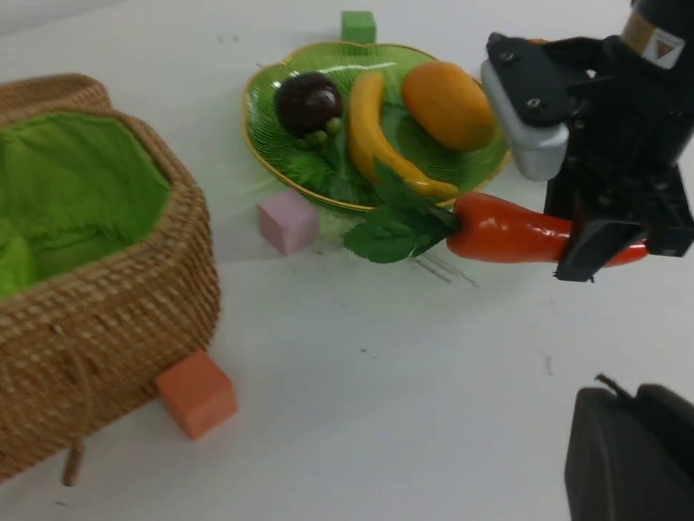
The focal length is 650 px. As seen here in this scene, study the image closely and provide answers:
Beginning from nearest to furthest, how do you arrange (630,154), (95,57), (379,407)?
(630,154)
(379,407)
(95,57)

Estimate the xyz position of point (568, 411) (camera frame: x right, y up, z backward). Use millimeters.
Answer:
(156, -106, -454)

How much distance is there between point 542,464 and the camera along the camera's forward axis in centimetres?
42.9

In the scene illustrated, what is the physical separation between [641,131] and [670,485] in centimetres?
29.0

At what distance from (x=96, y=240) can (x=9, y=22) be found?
0.378 m

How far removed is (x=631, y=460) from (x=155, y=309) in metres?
0.339

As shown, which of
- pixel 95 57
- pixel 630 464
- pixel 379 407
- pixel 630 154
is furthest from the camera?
pixel 95 57

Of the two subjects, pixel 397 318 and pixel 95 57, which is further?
pixel 95 57

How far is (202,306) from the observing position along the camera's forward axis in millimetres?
424

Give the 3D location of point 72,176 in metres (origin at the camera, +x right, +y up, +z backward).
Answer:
(-0.191, 0.058, -0.465)

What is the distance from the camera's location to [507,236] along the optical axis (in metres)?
0.388

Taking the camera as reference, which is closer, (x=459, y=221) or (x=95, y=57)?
(x=459, y=221)

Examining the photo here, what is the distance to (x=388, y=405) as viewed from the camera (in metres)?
0.453

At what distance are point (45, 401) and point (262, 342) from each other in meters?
0.147

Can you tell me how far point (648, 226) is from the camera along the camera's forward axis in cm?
33.9

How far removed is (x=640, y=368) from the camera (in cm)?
47.1

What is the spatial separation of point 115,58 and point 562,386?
0.543 meters

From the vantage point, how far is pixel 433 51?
0.738 m

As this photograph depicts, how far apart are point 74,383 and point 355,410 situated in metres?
0.178

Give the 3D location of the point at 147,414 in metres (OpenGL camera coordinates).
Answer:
(-0.129, -0.100, -0.428)

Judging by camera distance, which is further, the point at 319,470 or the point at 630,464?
the point at 319,470

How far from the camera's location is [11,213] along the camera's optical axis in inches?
18.55

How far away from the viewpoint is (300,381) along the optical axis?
0.459 meters
